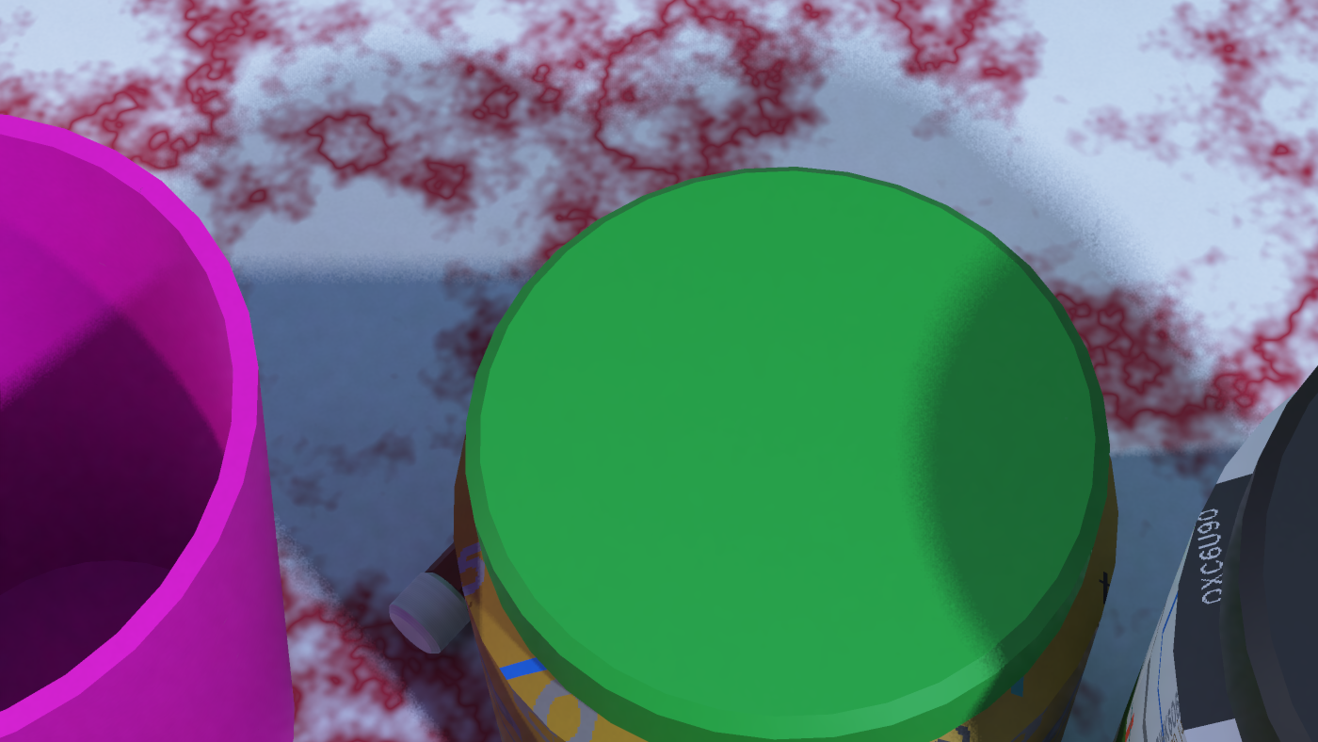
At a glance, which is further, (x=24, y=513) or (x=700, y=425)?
(x=24, y=513)

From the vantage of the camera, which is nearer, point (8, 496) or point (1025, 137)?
point (8, 496)

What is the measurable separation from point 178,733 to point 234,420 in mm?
46

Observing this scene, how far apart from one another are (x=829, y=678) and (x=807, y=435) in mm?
31

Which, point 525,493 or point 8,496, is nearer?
point 525,493

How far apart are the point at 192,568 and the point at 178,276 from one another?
0.048m

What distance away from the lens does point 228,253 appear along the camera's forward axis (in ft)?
1.375

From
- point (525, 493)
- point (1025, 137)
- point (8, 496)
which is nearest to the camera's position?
point (525, 493)

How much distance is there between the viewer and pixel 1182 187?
419 millimetres

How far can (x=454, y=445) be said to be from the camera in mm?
399

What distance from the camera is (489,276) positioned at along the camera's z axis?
41.5 cm

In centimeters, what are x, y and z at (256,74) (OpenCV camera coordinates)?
(-7.4, -5.4, 43.8)

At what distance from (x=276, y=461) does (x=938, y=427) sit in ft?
0.485

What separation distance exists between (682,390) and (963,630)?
0.046 metres

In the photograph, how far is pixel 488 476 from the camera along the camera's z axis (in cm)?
28.7

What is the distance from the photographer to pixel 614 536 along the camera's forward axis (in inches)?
11.13

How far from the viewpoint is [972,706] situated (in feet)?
0.920

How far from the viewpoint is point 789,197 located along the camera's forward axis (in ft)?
1.001

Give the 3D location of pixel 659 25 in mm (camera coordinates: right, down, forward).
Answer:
(0, -64, 440)

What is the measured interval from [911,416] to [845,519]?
0.63 inches

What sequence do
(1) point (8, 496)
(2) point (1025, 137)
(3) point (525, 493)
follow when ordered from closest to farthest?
(3) point (525, 493) → (1) point (8, 496) → (2) point (1025, 137)

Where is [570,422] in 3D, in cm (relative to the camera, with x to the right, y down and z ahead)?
(-1.1, 0.6, 29.0)

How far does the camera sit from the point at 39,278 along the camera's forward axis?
12.88 inches
